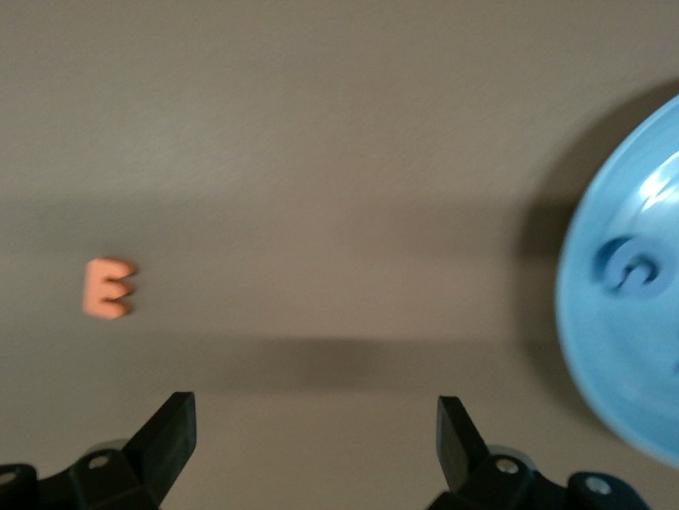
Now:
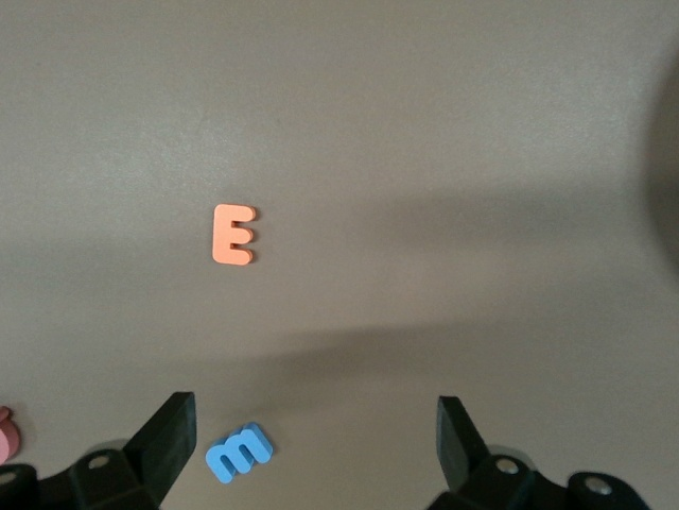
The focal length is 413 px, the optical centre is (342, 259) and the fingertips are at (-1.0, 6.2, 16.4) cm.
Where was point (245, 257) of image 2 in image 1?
[119, 310]
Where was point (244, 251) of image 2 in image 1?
[118, 304]
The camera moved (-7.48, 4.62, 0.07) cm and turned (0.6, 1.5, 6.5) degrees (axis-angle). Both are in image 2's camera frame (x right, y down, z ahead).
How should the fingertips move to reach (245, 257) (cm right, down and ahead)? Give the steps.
Same point in image 1: (119, 310)
Lens distortion: small
Corrected for the turn = (119, 310) rotated by (-0.6, -1.5, -6.5) degrees = (112, 341)
Disparity in x = 112 − 245 = -133 px
Pixels from centre = 112 − 342 = -230 px
Depth = (focal length × move right − pixels from centre × move ahead) ÷ disparity = (413 × (-7.48) − (-230) × 0.07) ÷ (-133) = (-3089.24 − (-16.1)) ÷ (-133) = -3073.14 ÷ (-133) = 23.1 cm
Right of the camera = (x − centre x) × depth ÷ focal length = (245 − 342) × 23.1 ÷ 413 = -5.4 cm
Down from the camera = (y − centre y) × depth ÷ focal length = (257 − 259) × 23.1 ÷ 413 = -0.1 cm
Offset = (right, down, depth) − fingertips = (-5.4, -0.1, 23.1) − (-1.0, 6.2, 16.4) = (-4.4, -6.3, 6.7) cm
Between the fingers? no
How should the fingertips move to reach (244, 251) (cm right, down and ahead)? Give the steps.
Same point in image 1: (118, 304)
Lens distortion: small
Corrected for the turn = (118, 304) rotated by (-0.6, -1.5, -6.5) degrees = (110, 335)
Disparity in x = 110 − 244 = -134 px
Pixels from centre = 110 − 342 = -232 px
Depth = (focal length × move right − pixels from centre × move ahead) ÷ disparity = (413 × (-7.48) − (-232) × 0.07) ÷ (-134) = (-3089.24 − (-16.24)) ÷ (-134) = -3073 ÷ (-134) = 22.9 cm
Right of the camera = (x − centre x) × depth ÷ focal length = (244 − 342) × 22.9 ÷ 413 = -5.4 cm
Down from the camera = (y − centre y) × depth ÷ focal length = (251 − 259) × 22.9 ÷ 413 = -0.4 cm
Offset = (right, down, depth) − fingertips = (-5.4, -0.4, 22.9) − (-1.0, 6.2, 16.4) = (-4.4, -6.6, 6.5) cm
Between the fingers? no
